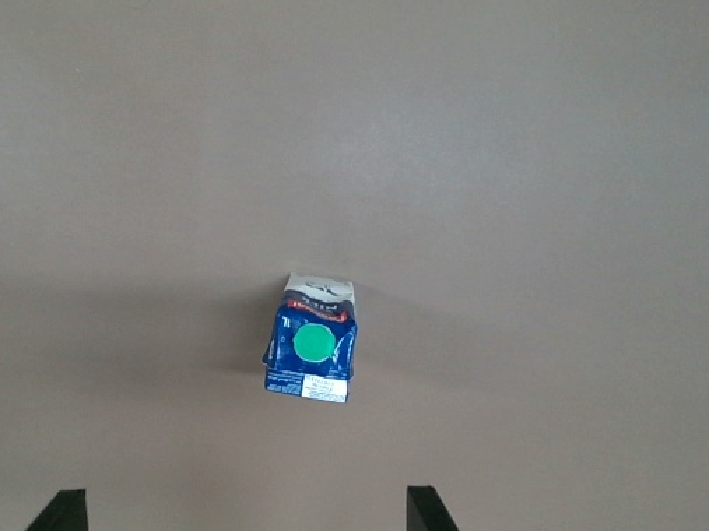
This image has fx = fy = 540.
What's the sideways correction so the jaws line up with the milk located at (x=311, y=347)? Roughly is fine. 37 mm right, more or less.
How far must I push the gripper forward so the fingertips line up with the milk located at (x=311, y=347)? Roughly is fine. 293 mm.
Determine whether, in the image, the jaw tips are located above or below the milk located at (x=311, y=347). The jaw tips appear below the milk located at (x=311, y=347) in the image.
